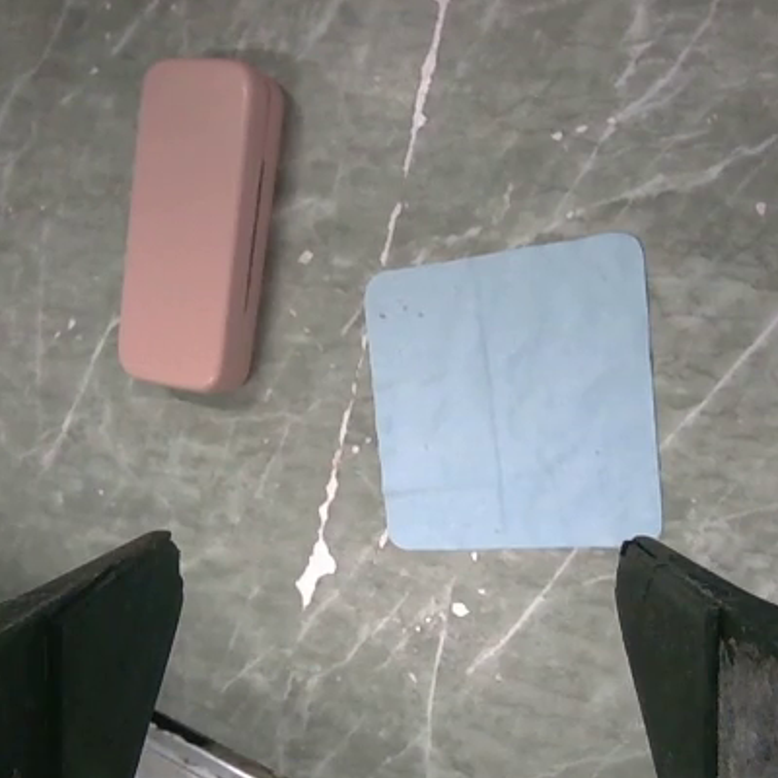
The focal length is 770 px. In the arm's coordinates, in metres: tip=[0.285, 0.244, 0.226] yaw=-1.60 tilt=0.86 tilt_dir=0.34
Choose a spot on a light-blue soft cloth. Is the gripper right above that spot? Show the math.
Light-blue soft cloth: pixel (514, 384)
Spot straight below the gripper: (606, 454)
Offset right in the image ≈ -0.043 m
Offset up in the image ≈ 0.032 m
Image right, in the arm's axes = (cos(yaw), sin(yaw)) = (cos(-1.60), sin(-1.60)) = (-0.029, -1.000)
Image up, in the arm's axes = (-sin(yaw), cos(yaw)) = (1.000, -0.029)
Move = offset right × image right + offset up × image up = -0.043 × (-0.029, -1.000) + 0.032 × (1.000, -0.029) = (0.033, 0.042) m
Goal = tip + move = (0.285, 0.244) + (0.033, 0.042) = (0.318, 0.286) m
Distance to move = √(0.033² + 0.042²) = 0.053 m
Lined up (within 0.02 m)? 0.053 ≥ 0.02, so no
